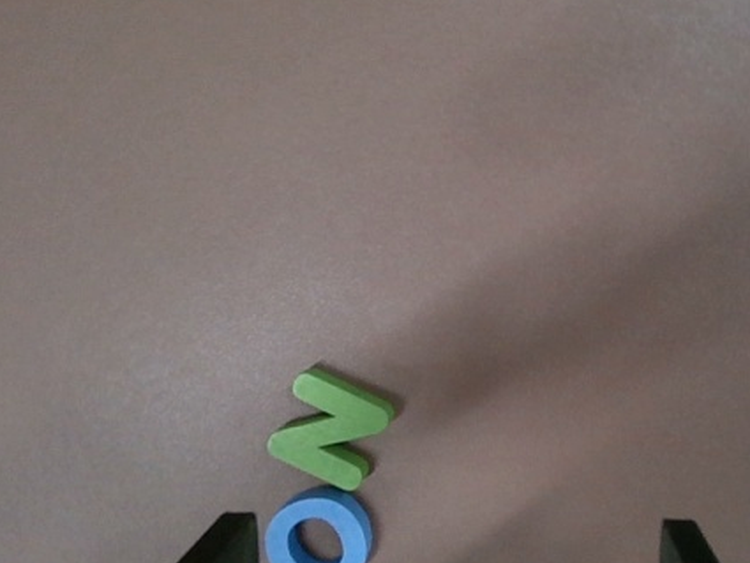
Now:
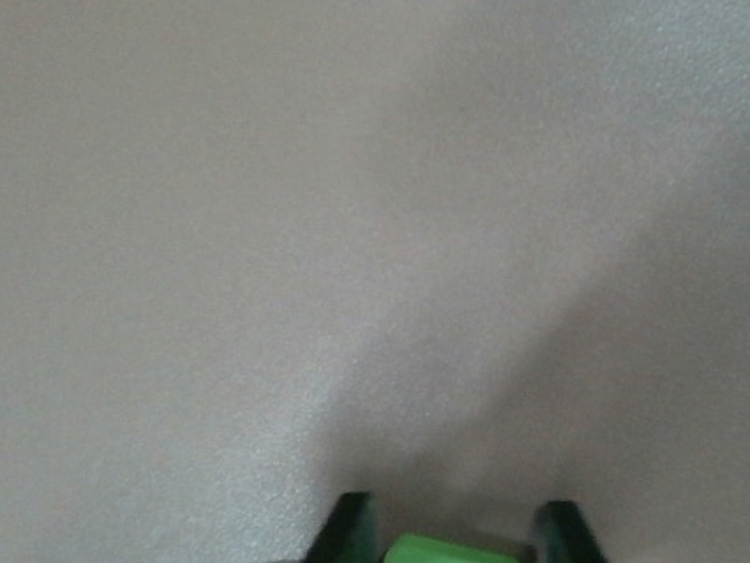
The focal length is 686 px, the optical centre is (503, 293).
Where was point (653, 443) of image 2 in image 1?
[503, 348]
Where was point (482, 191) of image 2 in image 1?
[427, 139]
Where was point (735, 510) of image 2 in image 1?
[547, 406]
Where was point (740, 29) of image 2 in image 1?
[640, 70]
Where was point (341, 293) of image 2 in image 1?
[307, 187]
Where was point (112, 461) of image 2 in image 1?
[111, 266]
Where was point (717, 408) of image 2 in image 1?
[553, 334]
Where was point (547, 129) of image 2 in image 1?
[484, 106]
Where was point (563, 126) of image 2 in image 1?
[496, 107]
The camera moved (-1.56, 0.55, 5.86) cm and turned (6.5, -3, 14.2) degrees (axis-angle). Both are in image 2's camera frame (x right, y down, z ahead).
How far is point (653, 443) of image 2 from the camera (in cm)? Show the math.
In image 1: (503, 348)
Lens distortion: small
With the camera's turn undone = (503, 348) rotated by (-6.5, 3, -14.2) degrees = (562, 421)
Shift in x = 562 - 653 = -91 px
Pixels from centre = 562 - 503 = 59 px
Depth = (focal length * move right - pixels from centre * move ahead) / shift = (686 * (-1.56) - 59 * 5.86) / (-91) = (-1070.16 - 345.74) / (-91) = -1415.9 / (-91) = 15.6 cm
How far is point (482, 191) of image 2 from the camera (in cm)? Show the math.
In image 1: (427, 139)
Lens distortion: small
With the camera's turn undone = (427, 139) rotated by (-6.5, 3, -14.2) degrees = (439, 237)
Shift in y = 237 - 191 = 46 px
Pixels from centre = 237 - 293 = -56 px
Depth = (focal length * move down - pixels from centre * move ahead) / shift = (686 * 0.55 - (-56) * 5.86) / 46 = (377.3 - (-328.16)) / 46 = 705.46 / 46 = 15.3 cm
